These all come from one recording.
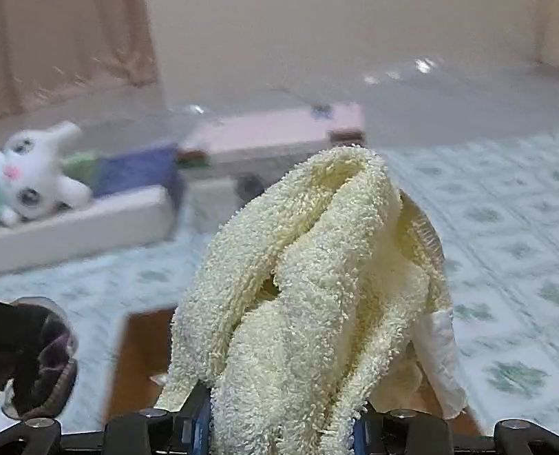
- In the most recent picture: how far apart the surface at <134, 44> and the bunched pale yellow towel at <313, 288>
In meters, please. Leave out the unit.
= 2.18
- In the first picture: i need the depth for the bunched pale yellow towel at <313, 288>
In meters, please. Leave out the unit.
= 0.11
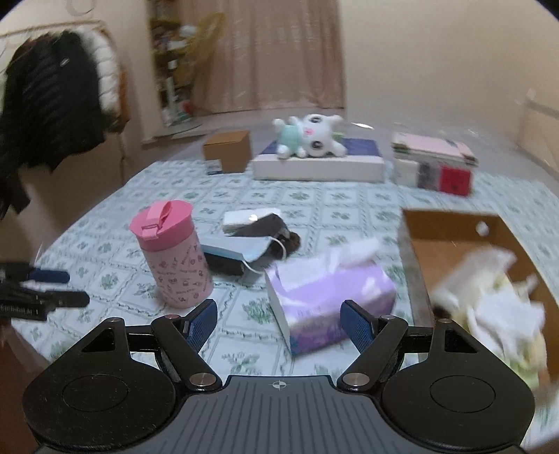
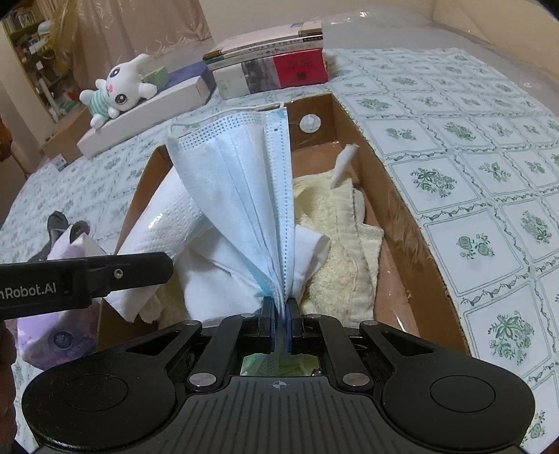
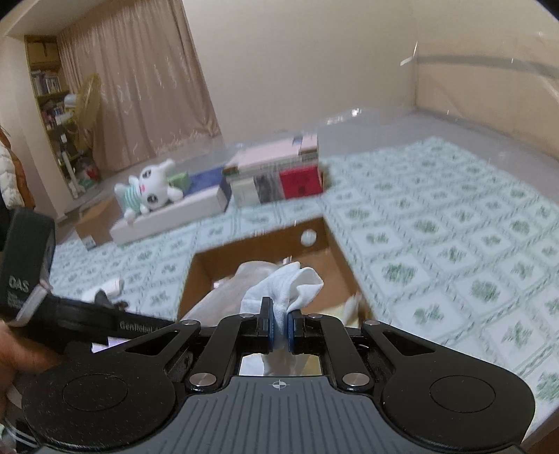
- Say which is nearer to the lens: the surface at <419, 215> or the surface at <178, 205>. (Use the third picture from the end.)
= surface at <178, 205>
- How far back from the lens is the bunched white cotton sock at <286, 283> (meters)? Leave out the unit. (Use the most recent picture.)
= 0.13
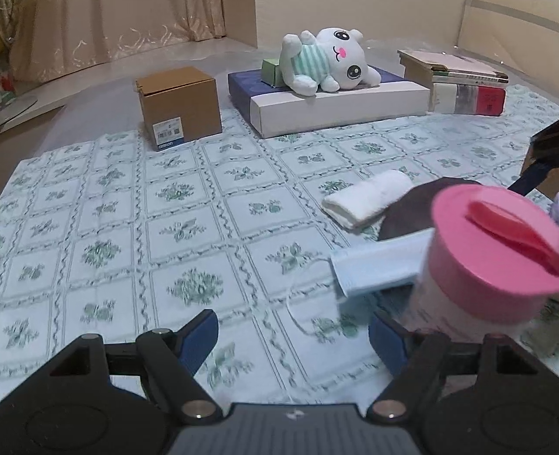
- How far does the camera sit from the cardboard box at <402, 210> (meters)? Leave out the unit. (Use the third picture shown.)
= 0.15
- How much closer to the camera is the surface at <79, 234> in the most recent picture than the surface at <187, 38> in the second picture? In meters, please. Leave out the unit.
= 1.06
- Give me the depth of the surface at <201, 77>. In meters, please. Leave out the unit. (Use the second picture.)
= 2.03
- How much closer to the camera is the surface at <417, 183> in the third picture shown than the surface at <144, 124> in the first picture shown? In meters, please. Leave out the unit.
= 1.07
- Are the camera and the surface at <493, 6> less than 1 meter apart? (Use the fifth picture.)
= No
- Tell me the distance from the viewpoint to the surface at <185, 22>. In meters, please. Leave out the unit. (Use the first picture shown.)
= 1.38
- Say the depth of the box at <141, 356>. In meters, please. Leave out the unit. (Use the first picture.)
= 0.40
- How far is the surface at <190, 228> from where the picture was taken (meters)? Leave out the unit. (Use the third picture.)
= 0.14
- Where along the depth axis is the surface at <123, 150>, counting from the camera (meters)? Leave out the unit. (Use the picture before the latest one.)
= 2.03
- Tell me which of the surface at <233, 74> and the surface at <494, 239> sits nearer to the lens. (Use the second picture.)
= surface at <494, 239>
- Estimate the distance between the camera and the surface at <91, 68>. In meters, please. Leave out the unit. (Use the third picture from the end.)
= 1.44
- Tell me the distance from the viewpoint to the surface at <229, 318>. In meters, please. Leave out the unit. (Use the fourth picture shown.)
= 0.09
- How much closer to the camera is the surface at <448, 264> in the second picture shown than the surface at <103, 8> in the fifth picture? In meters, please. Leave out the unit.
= 1.02
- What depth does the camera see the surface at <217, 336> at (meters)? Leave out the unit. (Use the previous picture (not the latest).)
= 0.08
